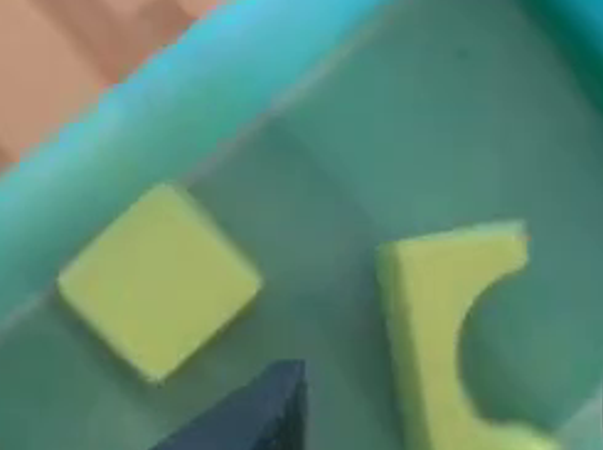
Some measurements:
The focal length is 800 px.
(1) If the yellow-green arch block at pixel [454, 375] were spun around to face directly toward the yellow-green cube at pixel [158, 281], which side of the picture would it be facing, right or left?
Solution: Left
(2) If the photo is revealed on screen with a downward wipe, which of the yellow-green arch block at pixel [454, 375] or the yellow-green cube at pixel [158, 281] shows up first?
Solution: The yellow-green cube
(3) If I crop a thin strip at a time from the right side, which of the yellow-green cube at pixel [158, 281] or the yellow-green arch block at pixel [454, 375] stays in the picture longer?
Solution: The yellow-green cube
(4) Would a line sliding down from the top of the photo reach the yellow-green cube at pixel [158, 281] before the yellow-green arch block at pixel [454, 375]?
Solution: Yes
